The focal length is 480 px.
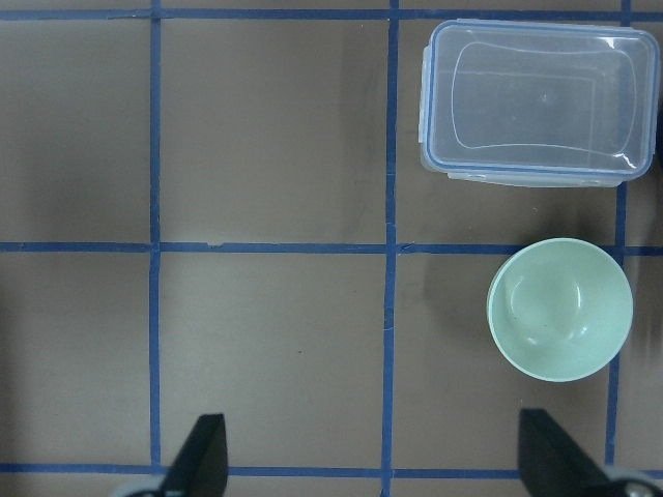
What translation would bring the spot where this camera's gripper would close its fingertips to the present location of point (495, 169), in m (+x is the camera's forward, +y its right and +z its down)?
(0.257, 0.129, -0.128)

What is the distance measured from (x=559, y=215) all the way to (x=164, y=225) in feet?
1.34

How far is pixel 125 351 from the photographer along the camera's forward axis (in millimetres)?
501

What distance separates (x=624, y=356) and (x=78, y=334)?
0.57 metres

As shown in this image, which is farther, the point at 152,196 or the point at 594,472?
the point at 152,196

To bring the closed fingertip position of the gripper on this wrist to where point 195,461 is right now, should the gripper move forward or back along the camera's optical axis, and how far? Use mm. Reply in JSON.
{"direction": "back", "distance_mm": 42}

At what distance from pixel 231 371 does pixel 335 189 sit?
0.22 metres

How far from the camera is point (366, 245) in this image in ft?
1.63

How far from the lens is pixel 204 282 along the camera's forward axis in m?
0.50

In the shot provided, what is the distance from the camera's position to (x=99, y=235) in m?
0.50

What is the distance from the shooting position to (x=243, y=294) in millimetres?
499

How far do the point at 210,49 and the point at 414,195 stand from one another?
0.26 m

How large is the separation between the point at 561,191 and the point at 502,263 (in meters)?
0.10

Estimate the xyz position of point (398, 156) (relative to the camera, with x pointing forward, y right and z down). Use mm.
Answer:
(492, 67, -95)

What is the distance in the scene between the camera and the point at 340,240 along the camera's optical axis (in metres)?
0.50

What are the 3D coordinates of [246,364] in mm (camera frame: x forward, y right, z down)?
(502, -91, 120)

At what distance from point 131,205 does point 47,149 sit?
0.340ft

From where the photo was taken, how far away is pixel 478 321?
0.50m

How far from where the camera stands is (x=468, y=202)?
0.49m

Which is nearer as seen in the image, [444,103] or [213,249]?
[444,103]

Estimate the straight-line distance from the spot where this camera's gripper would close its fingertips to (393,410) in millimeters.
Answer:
364

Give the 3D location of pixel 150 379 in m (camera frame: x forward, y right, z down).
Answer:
(0.502, -0.190, 0.135)

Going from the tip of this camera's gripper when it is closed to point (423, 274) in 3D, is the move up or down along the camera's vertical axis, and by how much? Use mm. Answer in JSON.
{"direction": "up", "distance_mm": 32}

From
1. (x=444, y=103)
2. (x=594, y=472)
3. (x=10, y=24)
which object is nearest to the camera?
(x=594, y=472)

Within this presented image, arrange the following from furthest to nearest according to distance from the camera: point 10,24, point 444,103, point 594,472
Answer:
point 10,24
point 444,103
point 594,472

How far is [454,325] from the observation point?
500mm
